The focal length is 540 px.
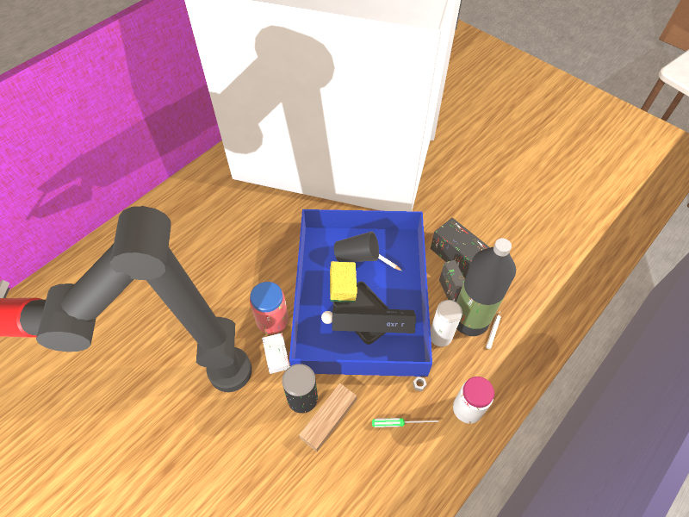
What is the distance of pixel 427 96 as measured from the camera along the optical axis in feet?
3.56

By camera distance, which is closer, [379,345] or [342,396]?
[342,396]

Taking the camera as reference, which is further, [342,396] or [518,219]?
[518,219]

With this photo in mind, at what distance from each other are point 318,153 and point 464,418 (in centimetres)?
69.5

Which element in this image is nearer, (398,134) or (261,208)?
(398,134)

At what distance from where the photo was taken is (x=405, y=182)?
1315 mm

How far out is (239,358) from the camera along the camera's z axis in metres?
1.17

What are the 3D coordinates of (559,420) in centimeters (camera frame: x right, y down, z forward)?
(73.0, 54.8, 182.2)

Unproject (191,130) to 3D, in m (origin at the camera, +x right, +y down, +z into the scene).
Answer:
(-0.415, -0.348, 1.459)

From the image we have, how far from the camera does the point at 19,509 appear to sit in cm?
104.2

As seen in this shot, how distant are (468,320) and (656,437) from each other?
18.15 inches

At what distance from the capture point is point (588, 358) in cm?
194.2

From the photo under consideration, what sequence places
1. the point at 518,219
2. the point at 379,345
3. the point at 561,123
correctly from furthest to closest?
the point at 561,123, the point at 518,219, the point at 379,345

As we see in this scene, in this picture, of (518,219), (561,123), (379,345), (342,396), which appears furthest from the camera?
(561,123)

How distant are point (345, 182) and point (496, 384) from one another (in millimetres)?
609

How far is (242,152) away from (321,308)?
0.46m

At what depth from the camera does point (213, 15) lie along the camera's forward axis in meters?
1.06

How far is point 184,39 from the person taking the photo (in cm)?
126.9

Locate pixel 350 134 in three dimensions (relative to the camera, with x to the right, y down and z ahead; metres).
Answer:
(0.013, -0.284, 1.232)

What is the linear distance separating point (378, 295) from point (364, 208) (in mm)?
268

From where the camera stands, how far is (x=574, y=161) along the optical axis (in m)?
1.53

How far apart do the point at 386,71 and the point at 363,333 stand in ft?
1.87

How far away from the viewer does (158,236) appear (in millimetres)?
741
